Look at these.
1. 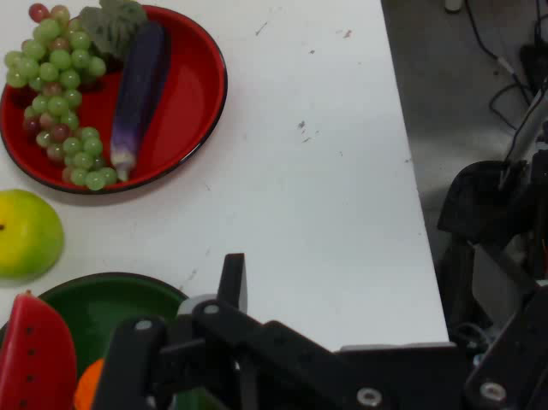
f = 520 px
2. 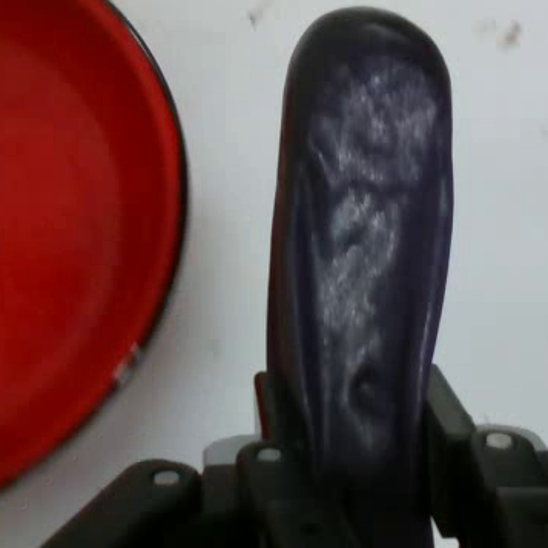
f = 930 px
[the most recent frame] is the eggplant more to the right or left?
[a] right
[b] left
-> a
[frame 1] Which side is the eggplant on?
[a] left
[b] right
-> a
